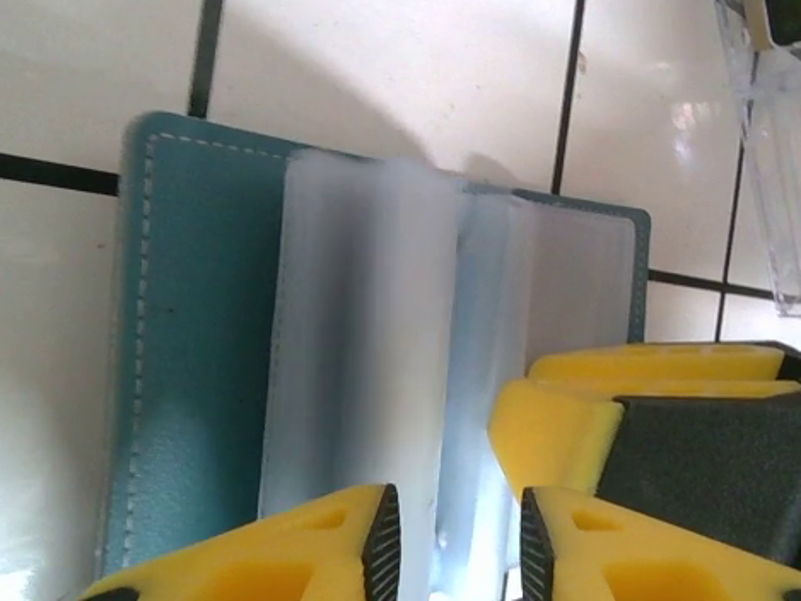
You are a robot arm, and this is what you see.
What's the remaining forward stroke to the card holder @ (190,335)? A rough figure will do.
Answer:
The card holder @ (190,335): 0.03 m.
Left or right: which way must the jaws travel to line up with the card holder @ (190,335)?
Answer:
Going by the photo, left.
